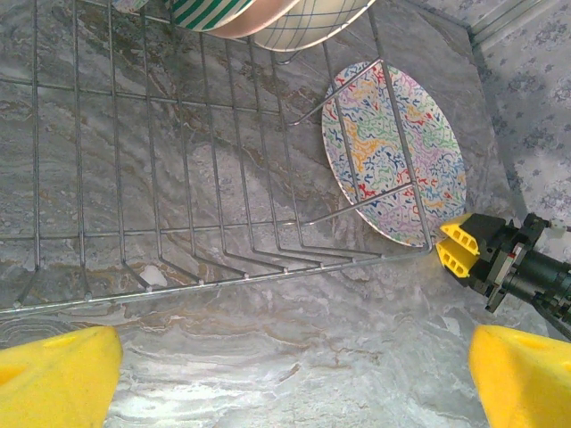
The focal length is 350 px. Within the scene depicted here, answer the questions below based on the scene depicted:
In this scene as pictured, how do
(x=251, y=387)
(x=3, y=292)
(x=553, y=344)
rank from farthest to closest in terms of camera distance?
(x=251, y=387), (x=3, y=292), (x=553, y=344)

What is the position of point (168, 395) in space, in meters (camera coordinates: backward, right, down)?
(-0.260, -0.091, 0.136)

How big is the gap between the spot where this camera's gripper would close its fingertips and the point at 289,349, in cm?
24.2

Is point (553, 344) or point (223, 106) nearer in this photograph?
point (553, 344)

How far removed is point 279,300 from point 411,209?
0.219 metres

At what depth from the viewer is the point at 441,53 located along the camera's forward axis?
0.590m

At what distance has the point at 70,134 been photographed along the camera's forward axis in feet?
0.892

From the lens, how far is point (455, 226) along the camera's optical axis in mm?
412

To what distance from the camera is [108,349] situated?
0.290 ft

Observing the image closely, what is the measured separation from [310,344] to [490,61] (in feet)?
2.281

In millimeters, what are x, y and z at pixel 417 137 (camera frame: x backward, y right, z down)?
(-489, 180, -108)

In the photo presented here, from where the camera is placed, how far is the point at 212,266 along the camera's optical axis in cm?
30.3

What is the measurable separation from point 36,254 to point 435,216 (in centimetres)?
43.4

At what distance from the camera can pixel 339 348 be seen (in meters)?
0.345

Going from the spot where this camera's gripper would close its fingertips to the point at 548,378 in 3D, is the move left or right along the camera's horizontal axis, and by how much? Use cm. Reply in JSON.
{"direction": "right", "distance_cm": 4.8}

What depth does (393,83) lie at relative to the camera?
0.493m

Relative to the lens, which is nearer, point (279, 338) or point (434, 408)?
point (279, 338)

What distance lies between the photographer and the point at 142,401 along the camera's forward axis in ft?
0.824

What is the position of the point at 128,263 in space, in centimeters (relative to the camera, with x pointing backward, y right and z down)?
(-27.0, -12.5, 3.8)

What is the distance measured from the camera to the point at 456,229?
0.413 m

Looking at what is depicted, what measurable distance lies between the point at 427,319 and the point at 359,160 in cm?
20.6

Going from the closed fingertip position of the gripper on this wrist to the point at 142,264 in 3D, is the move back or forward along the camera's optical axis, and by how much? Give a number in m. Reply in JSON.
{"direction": "forward", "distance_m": 0.182}

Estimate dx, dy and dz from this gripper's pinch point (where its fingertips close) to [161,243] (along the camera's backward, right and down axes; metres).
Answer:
(-0.180, -0.102, -0.012)

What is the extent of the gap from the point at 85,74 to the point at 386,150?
0.337m

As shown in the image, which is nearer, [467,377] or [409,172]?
[409,172]

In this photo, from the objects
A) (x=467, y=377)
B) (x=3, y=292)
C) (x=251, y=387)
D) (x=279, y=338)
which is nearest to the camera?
(x=3, y=292)

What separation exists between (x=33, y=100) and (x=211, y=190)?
0.149m
